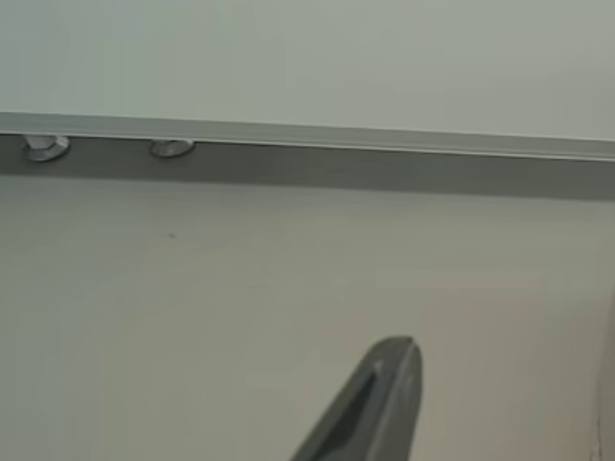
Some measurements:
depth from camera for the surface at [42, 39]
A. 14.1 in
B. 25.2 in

B

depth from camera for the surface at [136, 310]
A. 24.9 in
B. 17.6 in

A

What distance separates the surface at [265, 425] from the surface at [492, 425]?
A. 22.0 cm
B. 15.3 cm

B

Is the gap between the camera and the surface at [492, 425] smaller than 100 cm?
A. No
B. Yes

B

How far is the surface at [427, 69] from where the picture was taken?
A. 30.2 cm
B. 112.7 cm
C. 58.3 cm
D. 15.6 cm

C

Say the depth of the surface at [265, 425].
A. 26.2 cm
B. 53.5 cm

B

